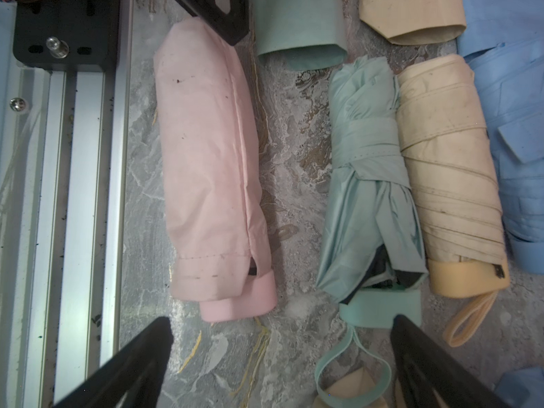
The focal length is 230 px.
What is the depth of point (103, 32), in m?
0.181
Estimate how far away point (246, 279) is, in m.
0.146
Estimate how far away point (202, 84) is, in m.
0.143
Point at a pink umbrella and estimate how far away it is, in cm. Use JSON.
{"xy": [244, 298], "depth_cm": 14.7}
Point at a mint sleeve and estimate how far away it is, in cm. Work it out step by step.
Position in the image: (298, 32)
Opposite edges: (254, 34), (345, 34)
Size in the image = 345 - 254 = 91 px
Real size ~ 6.8 cm
Distance = focal length * real size / size in the image = 230 * 6.8 / 91 = 17.2 cm
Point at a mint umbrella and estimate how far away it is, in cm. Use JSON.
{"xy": [368, 196], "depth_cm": 14.5}
